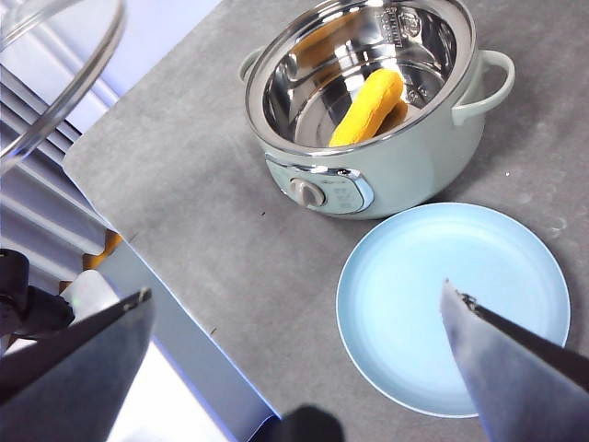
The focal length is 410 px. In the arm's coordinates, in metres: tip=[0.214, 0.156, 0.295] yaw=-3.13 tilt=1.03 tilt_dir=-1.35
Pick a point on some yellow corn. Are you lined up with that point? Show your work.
Yellow corn: pixel (379, 94)
Where the gripper would land, going straight down: (407, 438)
Error right in the image ≈ 0.029 m, ignoring height (the point only appears left of the landing spot because of the viewpoint)
Error up in the image ≈ 0.319 m
Image right, in the arm's axes = (cos(yaw), sin(yaw)) = (cos(-3.13), sin(-3.13)) = (-1.000, -0.012)
Image up, in the arm's axes = (-sin(yaw), cos(yaw)) = (0.012, -1.000)
Move = error right * image right + error up * image up = 0.029 * (-1.000, -0.012) + 0.319 * (0.012, -1.000) = (-0.025, -0.319) m
Goal = tip + move = (0.214, 0.156) + (-0.025, -0.319) = (0.189, -0.163) m
Length of the move = sqrt((-0.025)^2 + (-0.319)^2) = 0.320 m
Lined up (within 0.02 m)? 0.320 >= 0.02, so no
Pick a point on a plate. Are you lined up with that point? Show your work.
Plate: pixel (493, 260)
Where the gripper would land, going straight down: (407, 438)
Error right in the image ≈ 0.105 m
Error up in the image ≈ 0.146 m
Image right, in the arm's axes = (cos(yaw), sin(yaw)) = (cos(-3.13), sin(-3.13)) = (-1.000, -0.012)
Image up, in the arm's axes = (-sin(yaw), cos(yaw)) = (0.012, -1.000)
Move = error right * image right + error up * image up = 0.105 * (-1.000, -0.012) + 0.146 * (0.012, -1.000) = (-0.103, -0.147) m
Goal = tip + move = (0.214, 0.156) + (-0.103, -0.147) = (0.111, 0.009) m
Length of the move = sqrt((-0.103)^2 + (-0.147)^2) = 0.179 m
Lined up (within 0.02 m)? 0.179 >= 0.02, so no
